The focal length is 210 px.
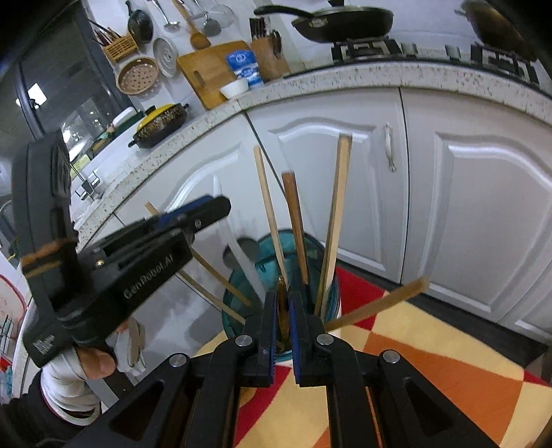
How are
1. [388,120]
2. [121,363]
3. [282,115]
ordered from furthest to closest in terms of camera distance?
1. [282,115]
2. [388,120]
3. [121,363]

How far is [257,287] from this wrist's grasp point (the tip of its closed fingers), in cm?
9.8

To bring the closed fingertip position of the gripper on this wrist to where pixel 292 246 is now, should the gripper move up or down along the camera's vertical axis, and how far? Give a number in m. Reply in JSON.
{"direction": "up", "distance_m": 0.034}

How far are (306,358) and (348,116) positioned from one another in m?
0.45

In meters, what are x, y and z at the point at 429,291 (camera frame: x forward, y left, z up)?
(0.582, -0.521, -0.160)

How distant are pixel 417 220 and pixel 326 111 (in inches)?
13.41

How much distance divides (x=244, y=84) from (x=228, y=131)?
28.0 centimetres

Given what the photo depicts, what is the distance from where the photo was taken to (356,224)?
63.5cm

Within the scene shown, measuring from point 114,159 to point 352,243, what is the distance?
110.0cm

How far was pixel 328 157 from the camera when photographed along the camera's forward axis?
1.651ft

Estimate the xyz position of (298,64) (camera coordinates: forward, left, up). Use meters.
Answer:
(0.747, -0.102, 0.868)

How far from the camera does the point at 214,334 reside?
743 millimetres

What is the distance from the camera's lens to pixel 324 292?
0.16 metres

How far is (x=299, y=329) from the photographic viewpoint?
0.09 m

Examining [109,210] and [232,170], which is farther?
[232,170]

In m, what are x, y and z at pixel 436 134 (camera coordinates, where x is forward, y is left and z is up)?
(0.266, -0.286, 0.199)

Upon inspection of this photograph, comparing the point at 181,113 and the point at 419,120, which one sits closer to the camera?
the point at 419,120

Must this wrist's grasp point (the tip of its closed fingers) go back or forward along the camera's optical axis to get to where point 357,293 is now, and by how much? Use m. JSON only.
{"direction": "forward", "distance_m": 0.157}

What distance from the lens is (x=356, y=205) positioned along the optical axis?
0.57 meters

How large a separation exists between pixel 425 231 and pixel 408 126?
275mm

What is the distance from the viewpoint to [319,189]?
631mm

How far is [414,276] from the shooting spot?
0.60m

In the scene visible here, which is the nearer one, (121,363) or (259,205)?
(121,363)

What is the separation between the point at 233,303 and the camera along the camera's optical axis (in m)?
0.22

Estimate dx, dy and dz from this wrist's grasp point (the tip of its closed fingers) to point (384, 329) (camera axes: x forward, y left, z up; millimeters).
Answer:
(105, -137, -73)

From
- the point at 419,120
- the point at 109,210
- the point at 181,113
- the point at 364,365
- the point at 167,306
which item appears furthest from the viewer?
the point at 181,113

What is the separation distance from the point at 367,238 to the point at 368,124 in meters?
0.38
